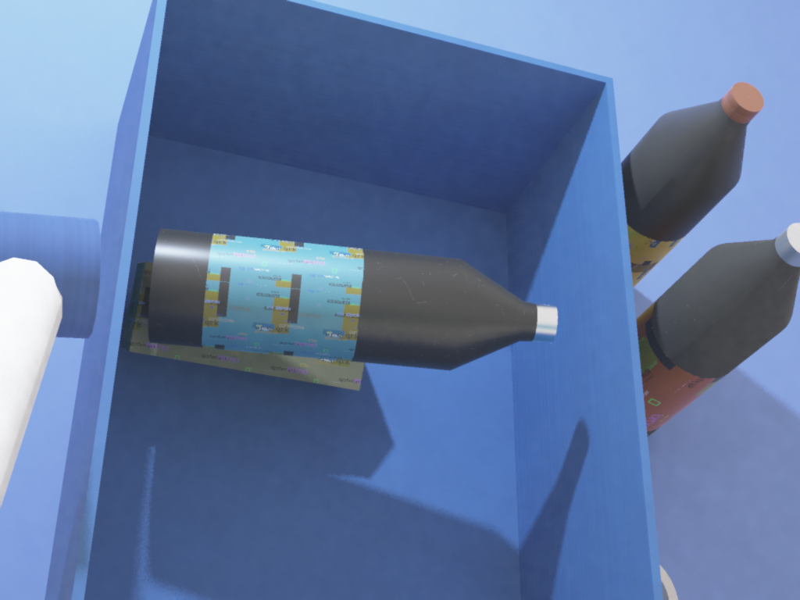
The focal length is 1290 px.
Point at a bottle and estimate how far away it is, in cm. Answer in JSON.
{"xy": [333, 302], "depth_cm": 95.7}
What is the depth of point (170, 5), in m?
1.055
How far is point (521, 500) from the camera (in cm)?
114.1
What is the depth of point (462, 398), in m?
1.182
